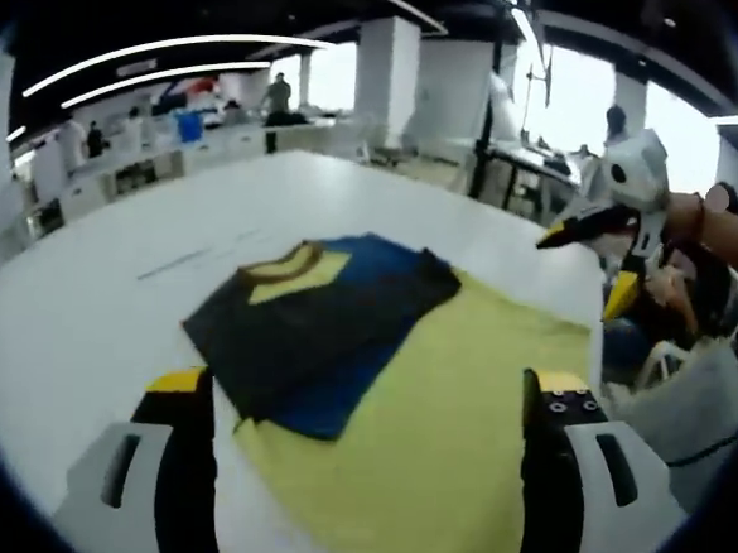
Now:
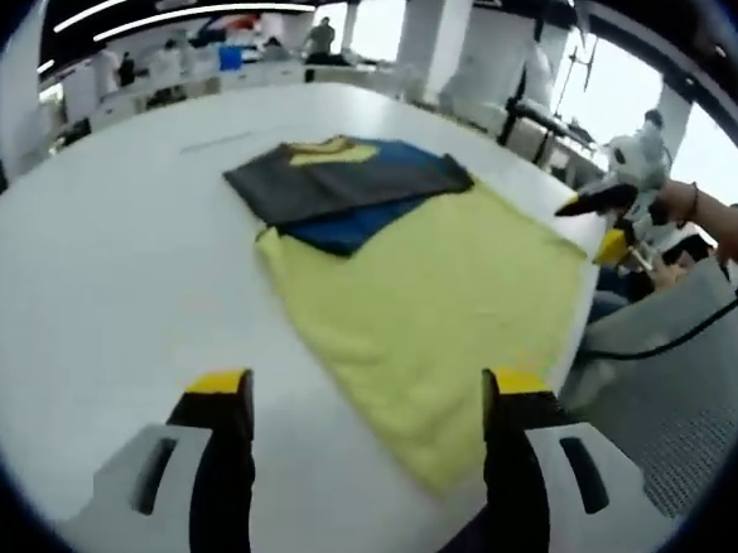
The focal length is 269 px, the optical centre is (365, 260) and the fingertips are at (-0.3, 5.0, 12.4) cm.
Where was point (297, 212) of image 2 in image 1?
[269, 383]
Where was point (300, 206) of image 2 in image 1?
[272, 372]
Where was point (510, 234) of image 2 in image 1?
[507, 342]
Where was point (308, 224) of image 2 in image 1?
[285, 397]
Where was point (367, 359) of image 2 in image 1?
out of view
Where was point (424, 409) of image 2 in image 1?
out of view
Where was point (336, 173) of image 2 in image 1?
[304, 310]
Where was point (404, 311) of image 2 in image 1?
[404, 490]
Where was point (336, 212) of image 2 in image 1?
[313, 373]
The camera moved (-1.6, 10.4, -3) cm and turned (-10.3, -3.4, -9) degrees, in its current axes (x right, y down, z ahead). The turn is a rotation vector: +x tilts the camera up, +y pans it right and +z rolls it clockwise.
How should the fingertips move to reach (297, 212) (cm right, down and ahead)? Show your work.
Match in image 1: (269, 383)
Lens distortion: too large to triangulate
Depth by eye ≈ 25.1 cm
Right of the camera ≈ -6.6 cm
Down from the camera ≈ -4.6 cm
Offset = (right, down, depth) - fingertips = (-6.6, -4.6, 25.1) - (-0.3, 5.0, 12.4) = (-6.3, -9.6, 12.7) cm
Would closing now pinch that exact spot? no
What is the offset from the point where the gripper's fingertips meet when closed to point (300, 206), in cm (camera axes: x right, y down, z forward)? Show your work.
Match in image 1: (272, 372)
Lens distortion: too large to triangulate
Depth by eye ≈ 26.0 cm
Right of the camera ≈ -6.5 cm
Down from the camera ≈ -5.4 cm
Offset = (right, down, depth) - fingertips = (-6.5, -5.4, 26.0) - (-0.3, 5.0, 12.4) = (-6.2, -10.4, 13.6) cm
Would closing now pinch that exact spot? no
